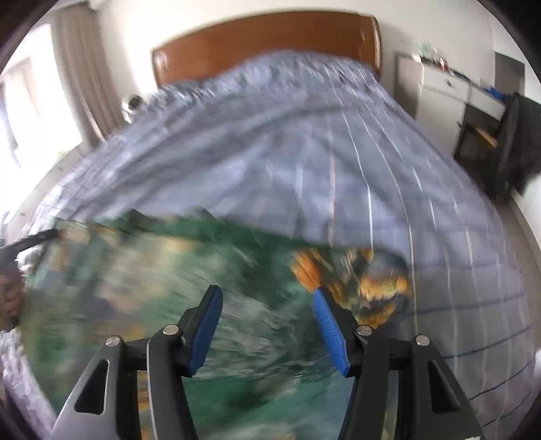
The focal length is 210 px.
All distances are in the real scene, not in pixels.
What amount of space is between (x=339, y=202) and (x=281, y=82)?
97.5 centimetres

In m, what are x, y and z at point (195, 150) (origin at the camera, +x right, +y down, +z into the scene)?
(-0.171, -0.197, 0.444)

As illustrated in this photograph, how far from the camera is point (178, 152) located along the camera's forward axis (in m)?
0.453

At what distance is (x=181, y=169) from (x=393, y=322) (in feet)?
1.411

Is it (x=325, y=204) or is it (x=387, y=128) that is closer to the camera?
(x=325, y=204)

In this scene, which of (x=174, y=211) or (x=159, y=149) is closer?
(x=174, y=211)

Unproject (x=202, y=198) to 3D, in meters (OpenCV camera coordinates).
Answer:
(-0.102, -0.054, 0.310)

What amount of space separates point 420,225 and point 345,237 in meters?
0.105

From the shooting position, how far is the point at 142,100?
149.4cm

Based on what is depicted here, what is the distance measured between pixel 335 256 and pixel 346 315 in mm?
86

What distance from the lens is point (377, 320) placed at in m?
0.130

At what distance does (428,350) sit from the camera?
52 millimetres

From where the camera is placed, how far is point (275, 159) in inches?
14.04

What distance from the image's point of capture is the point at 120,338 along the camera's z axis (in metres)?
0.063

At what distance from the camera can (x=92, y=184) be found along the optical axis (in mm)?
472

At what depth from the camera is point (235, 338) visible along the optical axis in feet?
0.430

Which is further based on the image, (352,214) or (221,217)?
(221,217)
